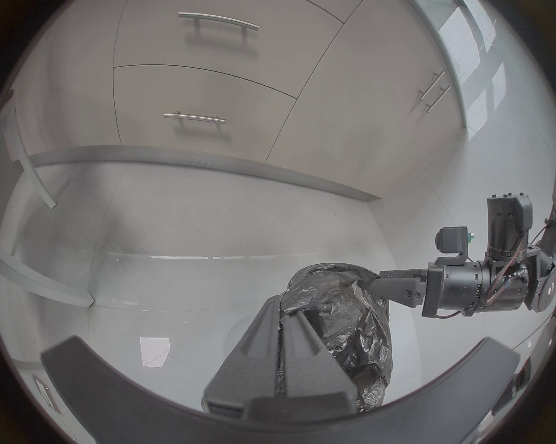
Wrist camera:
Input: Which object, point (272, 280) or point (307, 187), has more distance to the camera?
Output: point (307, 187)
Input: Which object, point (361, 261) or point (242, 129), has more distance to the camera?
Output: point (361, 261)
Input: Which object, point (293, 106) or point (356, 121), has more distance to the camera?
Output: point (356, 121)
